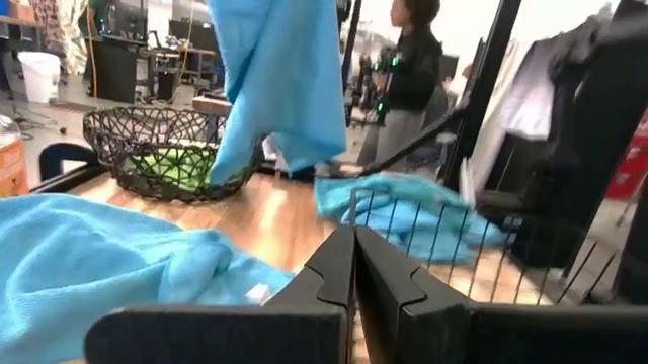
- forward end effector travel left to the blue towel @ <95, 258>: 0.15 meters.
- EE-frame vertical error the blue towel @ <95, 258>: Down by 0.11 meters.
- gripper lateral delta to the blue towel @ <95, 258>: Left by 0.22 meters.
